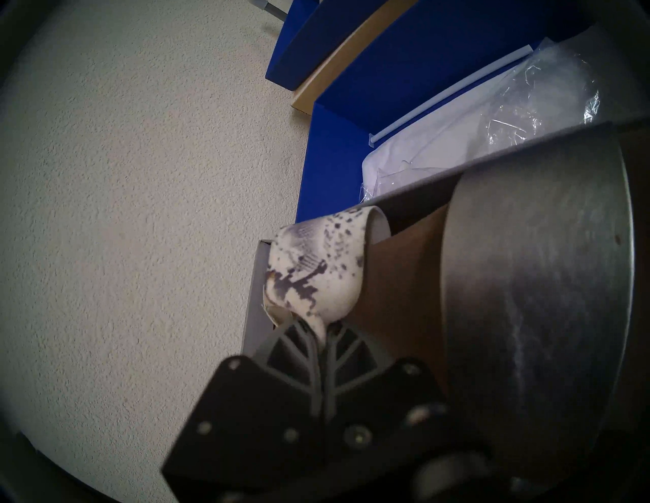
From where this photo was taken, how far away is the spot at (509, 111)? Round it.

The depth of the spot at (509, 111) is 14 cm.

the spot at (473, 27) vs the spot at (217, 151), which is further away

Between the spot at (217, 151) and the spot at (473, 27), the one that lies farther from the camera is the spot at (217, 151).

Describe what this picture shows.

A black gripper holds a curled, pale strip with dark speckles over a box containing a large silvery curved object, beside blue boxes and a textured off-white wall.

Next: depth of the spot at (299, 120) minus depth of the spot at (158, 351). Round it.

Seen from the camera, the spot at (299, 120) lies further off than the spot at (158, 351) by about 14 cm.

ok so the spot at (175, 312) and the snake-print strap seen at (312, 271), which one is further away from the camera in this shot

Of the spot at (175, 312) and the snake-print strap seen at (312, 271), the more distant from the viewpoint is the spot at (175, 312).

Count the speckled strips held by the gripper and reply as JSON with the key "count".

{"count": 1}

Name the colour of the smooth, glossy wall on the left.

The wall is textured, and off-white.

